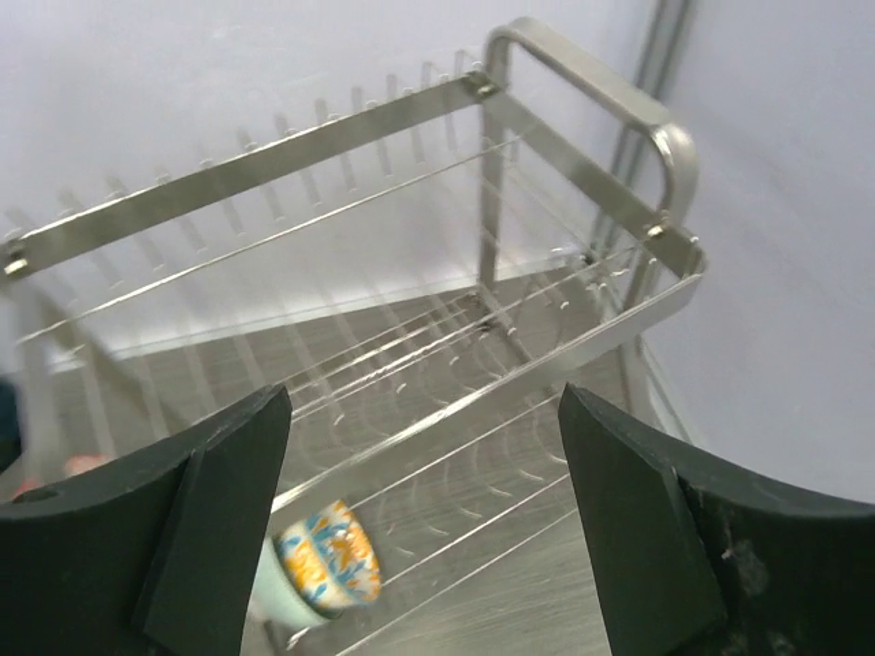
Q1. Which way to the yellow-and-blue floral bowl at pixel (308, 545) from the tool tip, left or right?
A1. Hmm, left.

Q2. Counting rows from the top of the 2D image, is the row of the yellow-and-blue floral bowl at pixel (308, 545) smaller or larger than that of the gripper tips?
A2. The row number is larger for the yellow-and-blue floral bowl at pixel (308, 545).

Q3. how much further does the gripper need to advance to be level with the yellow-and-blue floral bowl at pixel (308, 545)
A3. Roughly 0.067 m ahead of the tips.

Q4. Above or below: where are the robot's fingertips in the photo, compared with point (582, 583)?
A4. The robot's fingertips appear above point (582, 583) in the photo.

